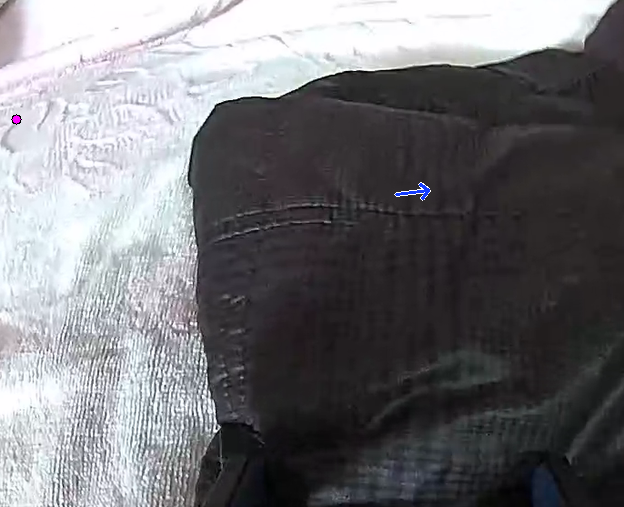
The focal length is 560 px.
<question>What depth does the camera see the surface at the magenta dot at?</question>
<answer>33 centimeters</answer>
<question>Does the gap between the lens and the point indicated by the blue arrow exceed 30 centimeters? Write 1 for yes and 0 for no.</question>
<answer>0</answer>
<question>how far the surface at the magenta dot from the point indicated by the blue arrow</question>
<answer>29 centimeters</answer>
